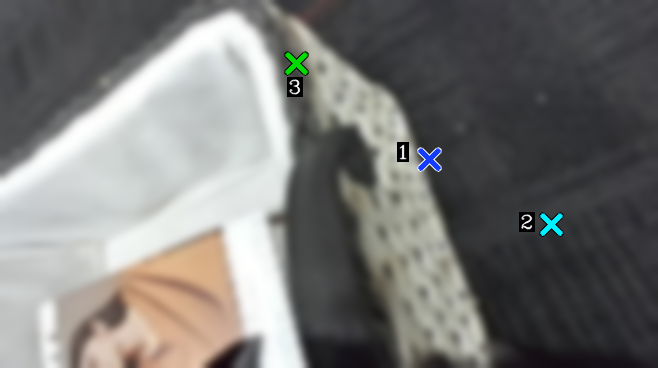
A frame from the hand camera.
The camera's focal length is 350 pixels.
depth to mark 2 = 233 millimeters
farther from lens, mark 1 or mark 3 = mark 1
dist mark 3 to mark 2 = 198 millimeters
